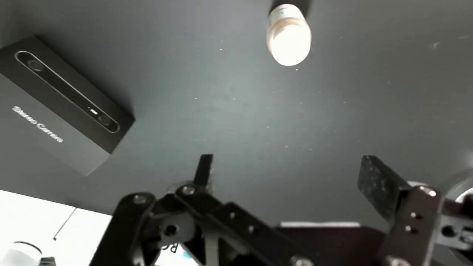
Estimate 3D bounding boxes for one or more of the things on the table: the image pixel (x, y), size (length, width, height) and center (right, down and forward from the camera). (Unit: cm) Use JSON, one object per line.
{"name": "white bottle", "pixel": [289, 35], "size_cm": [4.7, 4.7, 11.1], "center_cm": [6.2, -13.0, 33.8]}

